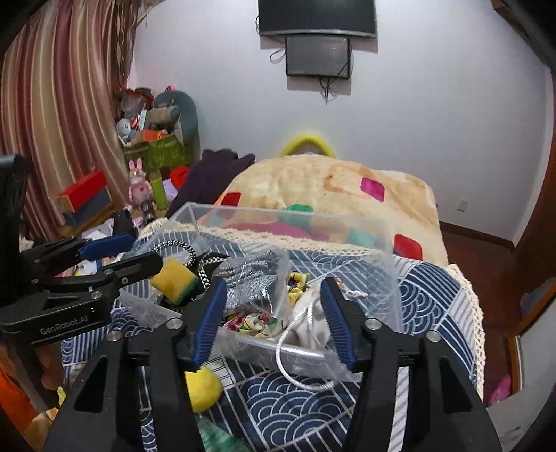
> At what distance from the camera does point <405, 121> appear? Use centimeters. Format: JSON
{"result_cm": 104.6}
> Estimate depth: point <270, 282>. Use centimeters. Format: JSON
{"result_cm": 15.4}
> How far apart are point <185, 173> and point <288, 412> in real space, point to point? Use centimeters. Format: JSON
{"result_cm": 111.8}
> Does the camera see point <455, 233> at a greater distance than point <288, 412>? Format: JSON
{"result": true}
